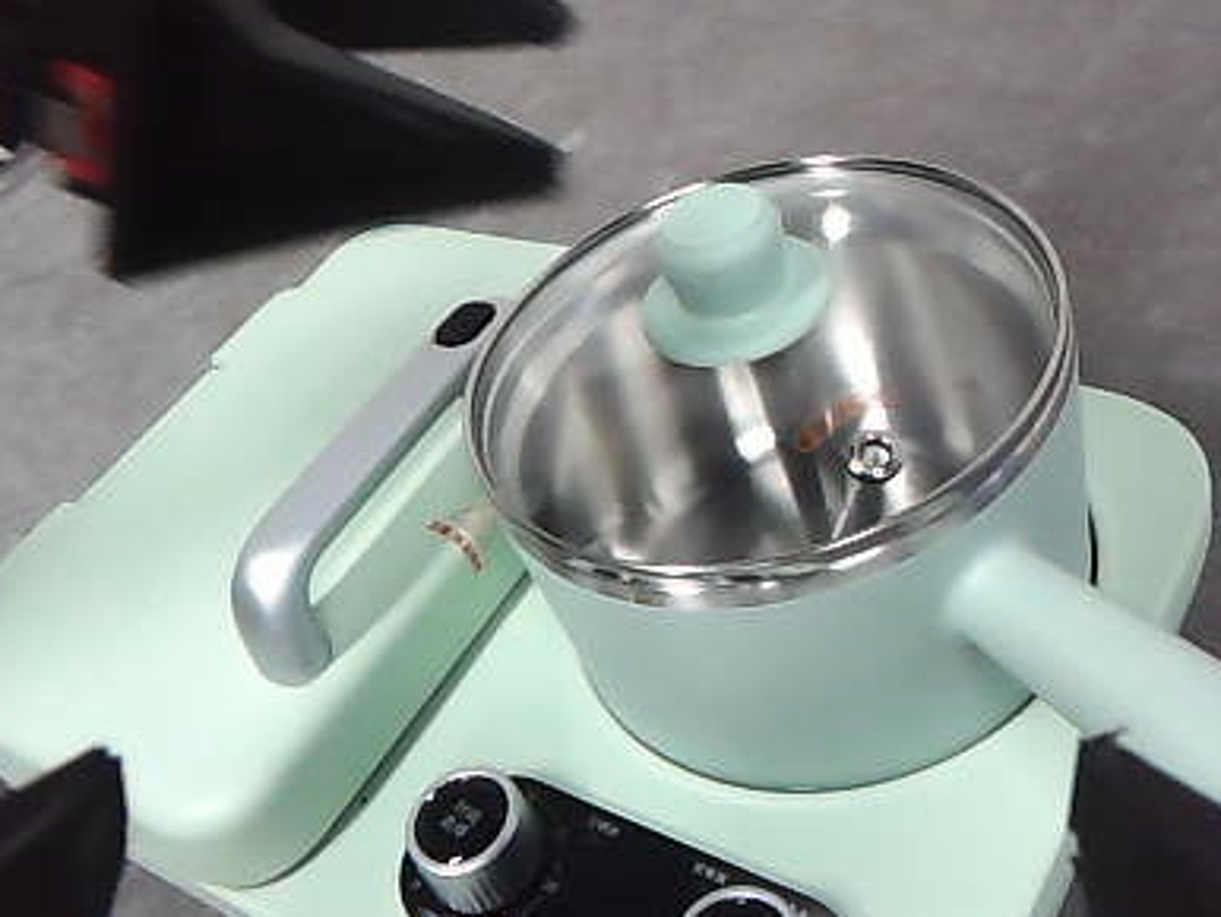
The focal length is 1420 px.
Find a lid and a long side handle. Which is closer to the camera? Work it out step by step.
Lid: pixel (786, 371), depth ≈ 35.2 cm
Long side handle: pixel (1111, 671), depth ≈ 29.9 cm
Compare the depths: 29.9 < 35.2
Closer: long side handle
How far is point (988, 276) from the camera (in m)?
0.36
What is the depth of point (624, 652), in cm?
35.5
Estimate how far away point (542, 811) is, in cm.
38.9
